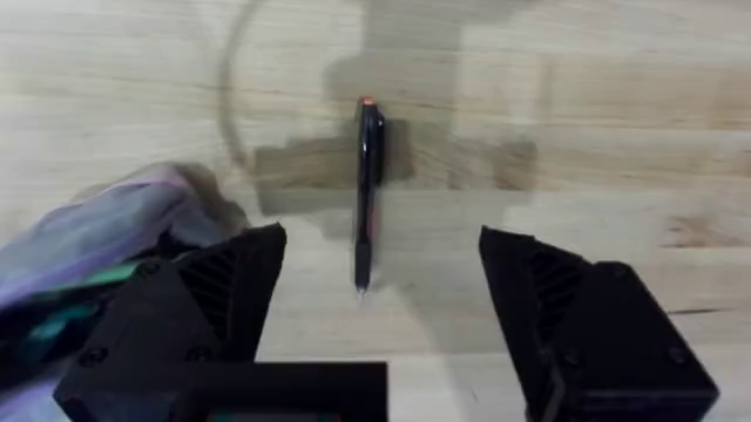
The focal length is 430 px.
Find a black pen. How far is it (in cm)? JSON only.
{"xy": [371, 122], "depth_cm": 26.8}
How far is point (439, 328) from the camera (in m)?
0.334
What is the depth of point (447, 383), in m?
0.353
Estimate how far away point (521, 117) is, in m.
0.285
